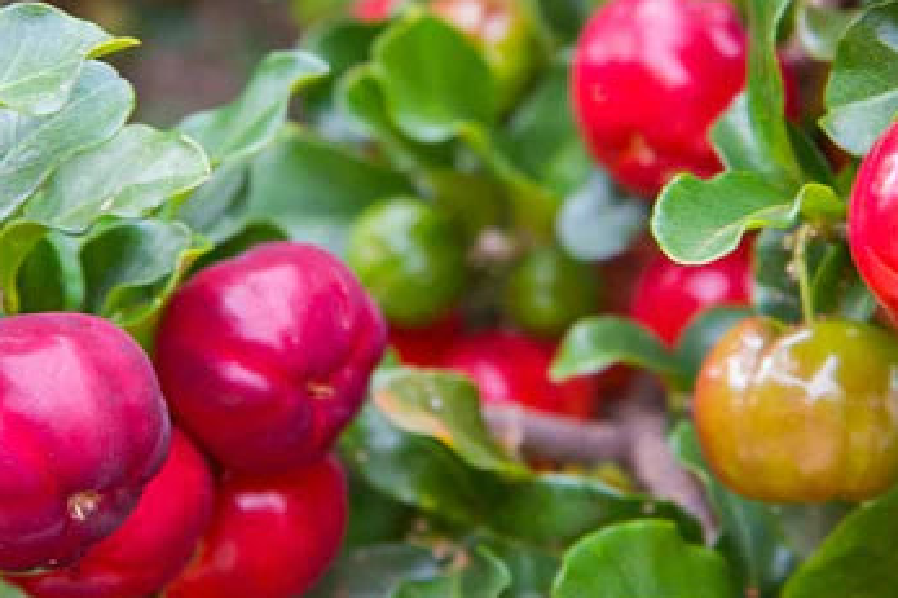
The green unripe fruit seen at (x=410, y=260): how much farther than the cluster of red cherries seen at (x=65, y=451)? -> About 81 millimeters.
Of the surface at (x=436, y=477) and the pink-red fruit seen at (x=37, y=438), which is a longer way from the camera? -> The surface at (x=436, y=477).
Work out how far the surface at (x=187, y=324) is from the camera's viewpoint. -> About 274 millimeters.
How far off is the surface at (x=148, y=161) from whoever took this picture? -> About 261 millimeters.
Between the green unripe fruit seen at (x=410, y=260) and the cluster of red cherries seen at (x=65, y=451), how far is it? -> About 87 millimeters.
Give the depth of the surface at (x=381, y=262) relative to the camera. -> About 326 millimeters.
